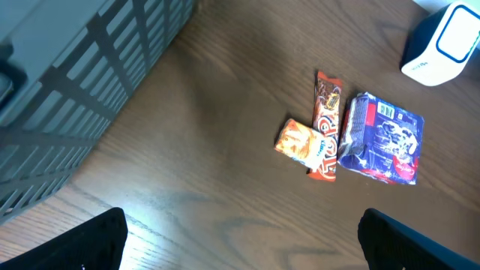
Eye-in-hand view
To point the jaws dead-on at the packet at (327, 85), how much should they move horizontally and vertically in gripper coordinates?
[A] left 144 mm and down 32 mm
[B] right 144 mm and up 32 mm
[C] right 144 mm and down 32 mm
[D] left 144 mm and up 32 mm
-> [C]
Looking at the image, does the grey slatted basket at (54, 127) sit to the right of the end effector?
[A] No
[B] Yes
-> [A]
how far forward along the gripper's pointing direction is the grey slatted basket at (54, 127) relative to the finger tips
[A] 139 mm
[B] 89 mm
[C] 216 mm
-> [B]
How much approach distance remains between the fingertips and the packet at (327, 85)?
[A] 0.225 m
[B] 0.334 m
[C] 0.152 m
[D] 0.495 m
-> [B]
